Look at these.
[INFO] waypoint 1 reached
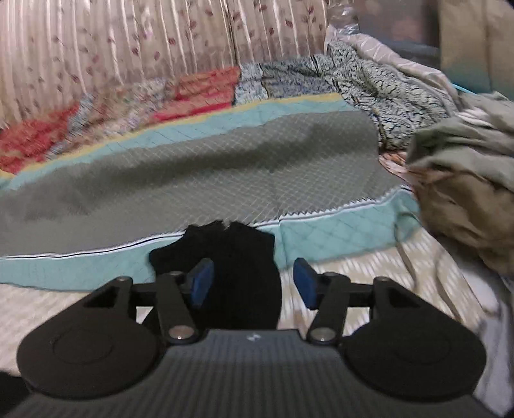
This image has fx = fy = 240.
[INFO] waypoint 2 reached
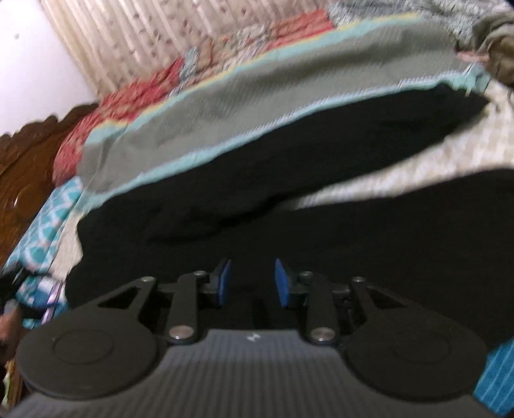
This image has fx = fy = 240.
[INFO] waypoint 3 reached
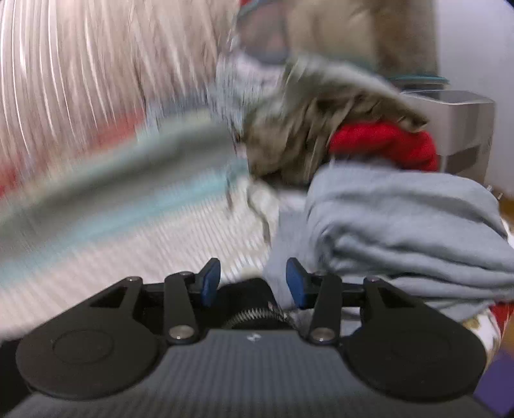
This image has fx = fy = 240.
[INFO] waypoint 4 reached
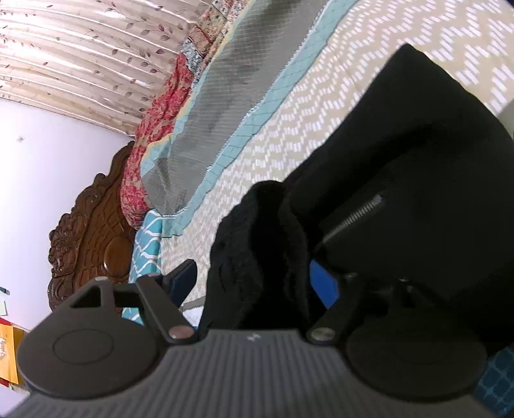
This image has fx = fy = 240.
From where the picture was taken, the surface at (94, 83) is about 116.0 cm away.
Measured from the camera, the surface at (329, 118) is 27.1 cm away.
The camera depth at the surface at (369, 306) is 7.0 cm.
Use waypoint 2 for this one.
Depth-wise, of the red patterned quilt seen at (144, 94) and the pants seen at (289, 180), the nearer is the pants.
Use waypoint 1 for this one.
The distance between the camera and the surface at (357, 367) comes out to 4.2 cm.
